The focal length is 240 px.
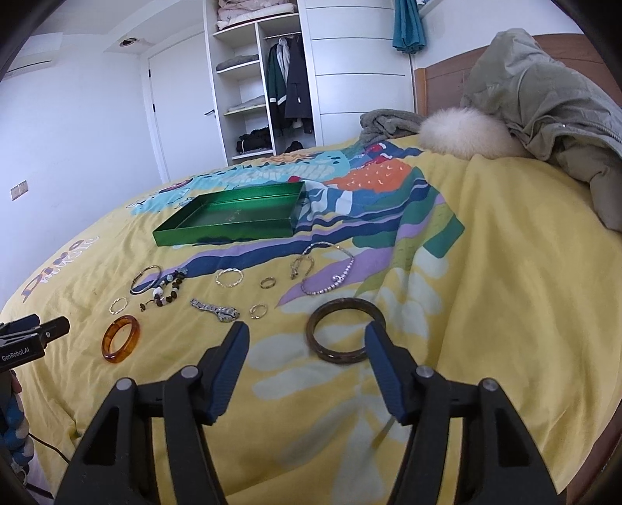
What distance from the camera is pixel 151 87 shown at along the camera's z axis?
168.6 centimetres

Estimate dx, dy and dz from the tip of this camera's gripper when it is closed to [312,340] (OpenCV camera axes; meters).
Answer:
(0.003, 0.035, 0.080)

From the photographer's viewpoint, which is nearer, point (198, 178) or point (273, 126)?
point (198, 178)

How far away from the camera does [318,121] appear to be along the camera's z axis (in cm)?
146.2

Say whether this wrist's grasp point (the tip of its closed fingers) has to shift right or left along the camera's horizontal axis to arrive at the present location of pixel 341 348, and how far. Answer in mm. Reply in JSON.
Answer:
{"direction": "right", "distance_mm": 29}

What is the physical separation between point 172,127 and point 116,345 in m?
2.67

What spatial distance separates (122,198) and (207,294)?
2.33m

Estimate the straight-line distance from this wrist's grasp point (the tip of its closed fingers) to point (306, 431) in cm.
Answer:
8.6

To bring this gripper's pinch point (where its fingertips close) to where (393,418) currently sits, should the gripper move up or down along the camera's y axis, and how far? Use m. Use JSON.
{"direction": "down", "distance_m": 0.075}

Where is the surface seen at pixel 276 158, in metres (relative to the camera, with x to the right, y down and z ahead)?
(-0.154, -0.507, 1.096)

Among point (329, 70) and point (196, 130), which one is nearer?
point (329, 70)

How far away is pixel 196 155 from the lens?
2178 mm

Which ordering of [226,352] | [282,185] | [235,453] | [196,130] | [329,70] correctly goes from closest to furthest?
[226,352]
[235,453]
[282,185]
[329,70]
[196,130]

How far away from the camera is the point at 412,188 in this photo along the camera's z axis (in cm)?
37.7

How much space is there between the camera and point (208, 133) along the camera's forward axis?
6.693 ft

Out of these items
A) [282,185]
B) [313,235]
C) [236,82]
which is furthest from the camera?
[236,82]

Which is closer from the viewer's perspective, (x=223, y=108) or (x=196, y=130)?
(x=223, y=108)

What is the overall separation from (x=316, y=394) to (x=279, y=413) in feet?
0.11

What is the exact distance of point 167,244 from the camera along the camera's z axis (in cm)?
42.9

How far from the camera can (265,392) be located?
17.4 centimetres

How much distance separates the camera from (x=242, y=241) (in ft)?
1.33

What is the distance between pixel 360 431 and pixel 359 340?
8.6cm

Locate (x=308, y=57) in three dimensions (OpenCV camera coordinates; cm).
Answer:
(-0.1, -139.5, 118.6)

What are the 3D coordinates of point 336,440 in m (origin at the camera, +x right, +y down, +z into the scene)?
(0.020, 0.125, 0.131)

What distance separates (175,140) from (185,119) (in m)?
0.27

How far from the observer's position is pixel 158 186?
1.21m

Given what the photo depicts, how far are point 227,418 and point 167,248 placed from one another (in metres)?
0.38
